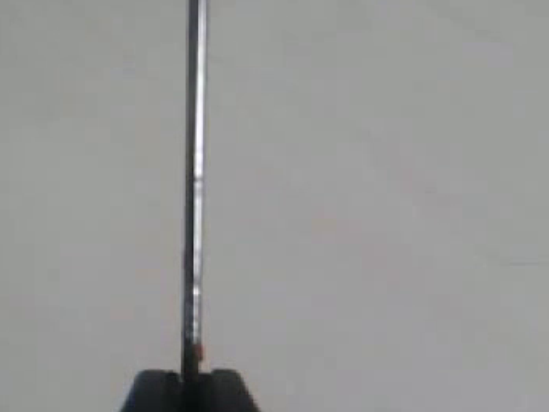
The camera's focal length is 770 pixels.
The surface at 376,408: less than 0.1 m from camera? (yes/no)
Answer: no
How far from the camera would you say the surface at 85,359 is?
Answer: 0.301 m
how far between the surface at 85,359 and the surface at 394,310
Answer: 0.121 m
What's the distance to the surface at 394,310 from the camera position?
Answer: 0.303 m
Depth estimate for the surface at 154,76, please.
Answer: 0.290 m
Checking: how far is the surface at 376,239 from my camera right now?
Answer: 0.300 m
Depth reading at the surface at 505,57?
Answer: 0.295 m
